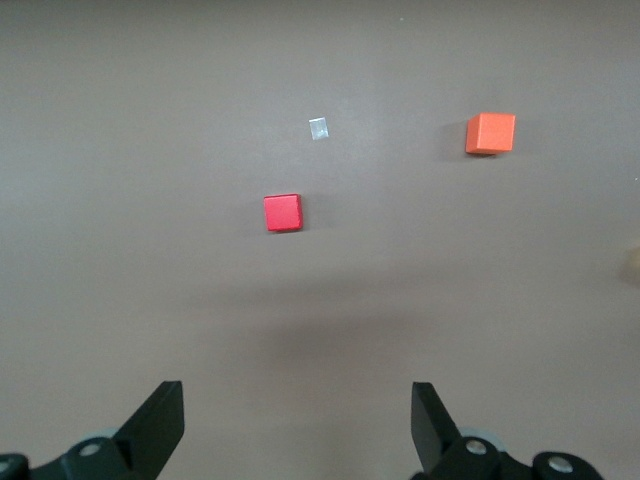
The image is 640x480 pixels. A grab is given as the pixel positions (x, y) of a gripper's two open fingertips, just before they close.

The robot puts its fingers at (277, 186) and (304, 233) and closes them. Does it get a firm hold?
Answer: Yes

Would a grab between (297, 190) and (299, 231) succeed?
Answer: Yes

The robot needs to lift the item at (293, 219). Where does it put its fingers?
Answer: [[262, 214], [307, 209]]

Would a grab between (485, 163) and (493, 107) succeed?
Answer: Yes

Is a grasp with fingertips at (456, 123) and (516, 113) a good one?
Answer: Yes

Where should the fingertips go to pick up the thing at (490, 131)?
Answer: [[470, 158], [502, 112]]

